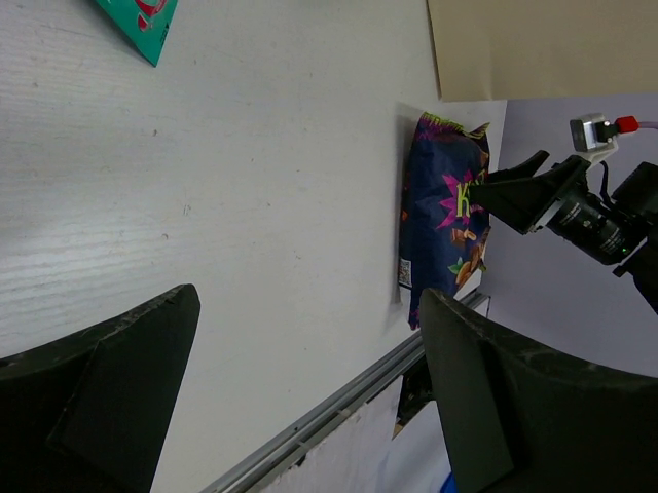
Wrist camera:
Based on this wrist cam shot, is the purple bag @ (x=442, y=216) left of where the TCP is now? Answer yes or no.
No
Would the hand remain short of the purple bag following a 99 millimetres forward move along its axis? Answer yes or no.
Yes
